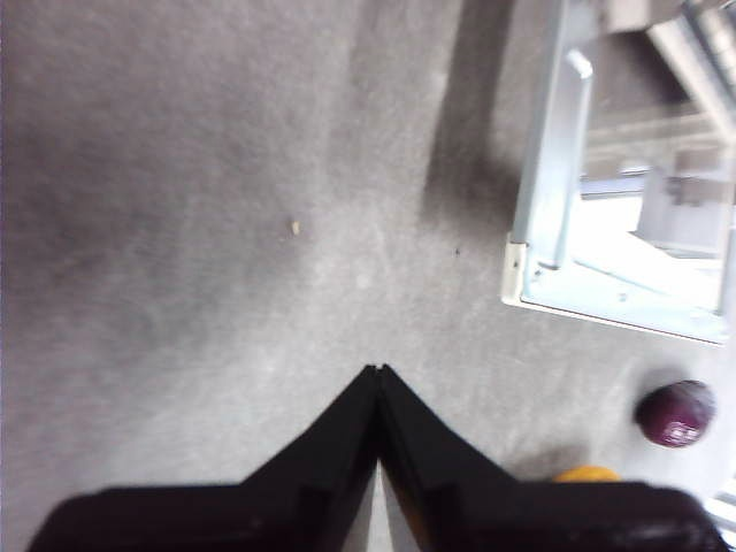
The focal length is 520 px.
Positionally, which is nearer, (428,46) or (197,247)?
(197,247)

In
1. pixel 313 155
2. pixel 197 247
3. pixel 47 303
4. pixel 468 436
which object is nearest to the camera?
pixel 47 303

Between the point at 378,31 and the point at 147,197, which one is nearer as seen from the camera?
the point at 147,197

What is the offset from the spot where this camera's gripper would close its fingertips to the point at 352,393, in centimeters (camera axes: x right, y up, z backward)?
(-0.6, 0.5, 1.2)

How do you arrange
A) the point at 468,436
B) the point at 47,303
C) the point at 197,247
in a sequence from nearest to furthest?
the point at 47,303, the point at 197,247, the point at 468,436

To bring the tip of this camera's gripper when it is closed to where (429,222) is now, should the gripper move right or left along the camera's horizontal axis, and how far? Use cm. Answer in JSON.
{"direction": "right", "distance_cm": 2.0}

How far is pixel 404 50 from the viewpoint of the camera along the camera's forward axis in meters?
0.184

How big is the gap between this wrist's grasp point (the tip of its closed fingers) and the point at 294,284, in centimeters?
5.7

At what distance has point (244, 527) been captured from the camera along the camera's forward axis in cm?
5.3

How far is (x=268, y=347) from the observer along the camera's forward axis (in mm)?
162

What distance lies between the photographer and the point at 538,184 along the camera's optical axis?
0.539 ft

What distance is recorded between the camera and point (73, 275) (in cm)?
12.1

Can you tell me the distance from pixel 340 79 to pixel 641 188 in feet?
0.863

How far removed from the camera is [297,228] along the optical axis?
0.162 meters

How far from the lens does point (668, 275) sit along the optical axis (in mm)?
274

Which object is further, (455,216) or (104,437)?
(455,216)

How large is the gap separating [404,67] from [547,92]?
0.167 ft

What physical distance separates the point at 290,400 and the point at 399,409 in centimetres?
7.7

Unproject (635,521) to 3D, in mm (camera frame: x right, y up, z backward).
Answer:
(26, -24, -52)

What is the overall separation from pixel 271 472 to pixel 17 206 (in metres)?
0.081

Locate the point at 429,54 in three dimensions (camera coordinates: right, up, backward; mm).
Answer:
(20, 82, -193)

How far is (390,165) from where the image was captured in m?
0.187

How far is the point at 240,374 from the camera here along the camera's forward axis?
15.6cm

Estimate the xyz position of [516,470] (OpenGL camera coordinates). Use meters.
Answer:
(0.077, -0.107, -0.288)

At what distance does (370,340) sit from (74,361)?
9.8 centimetres

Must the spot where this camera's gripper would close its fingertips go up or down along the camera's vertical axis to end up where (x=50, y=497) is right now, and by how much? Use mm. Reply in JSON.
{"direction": "down", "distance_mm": 23}

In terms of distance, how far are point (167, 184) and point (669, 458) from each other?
0.541 meters
